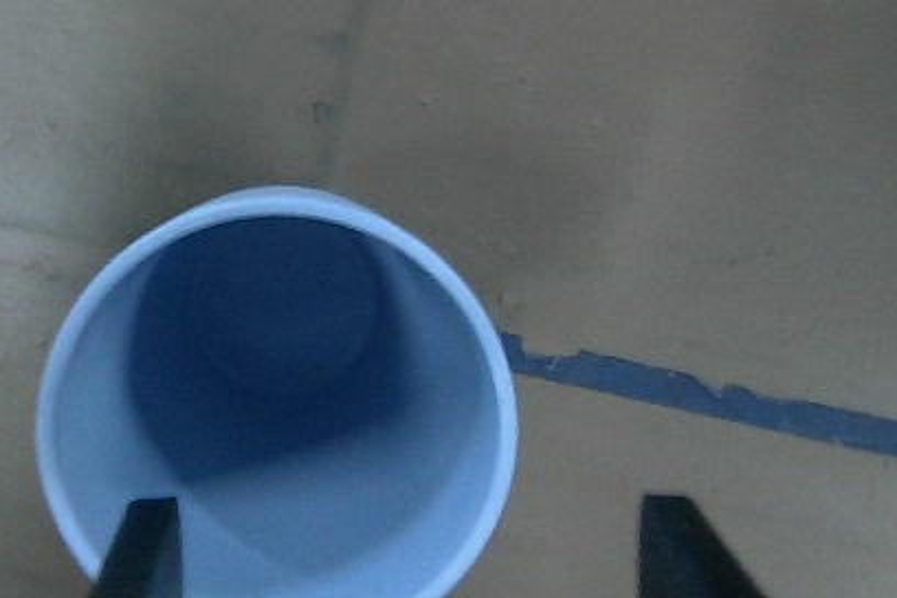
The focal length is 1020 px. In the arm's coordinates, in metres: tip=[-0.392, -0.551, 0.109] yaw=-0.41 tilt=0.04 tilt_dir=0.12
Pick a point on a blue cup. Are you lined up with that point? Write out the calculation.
Blue cup: pixel (278, 366)
Where the gripper would land: (378, 359)
Error right in the picture ≈ -0.026 m
Error up in the picture ≈ -0.006 m
Picture right, in the arm's axes = (cos(yaw), sin(yaw)) = (cos(-0.41), sin(-0.41)) = (0.917, -0.399)
Picture up, in the arm's axes = (-sin(yaw), cos(yaw)) = (0.399, 0.917)
Move = error right × picture right + error up × picture up = -0.026 × (0.917, -0.399) + (-0.006) × (0.399, 0.917) = (-0.026, 0.005) m
Target = tip + move = (-0.392, -0.551) + (-0.026, 0.005) = (-0.418, -0.546) m
Length of the move = √((-0.026)² + 0.005²) = 0.026 m
Lined up (within 0.02 m)? 0.026 ≥ 0.02, so no
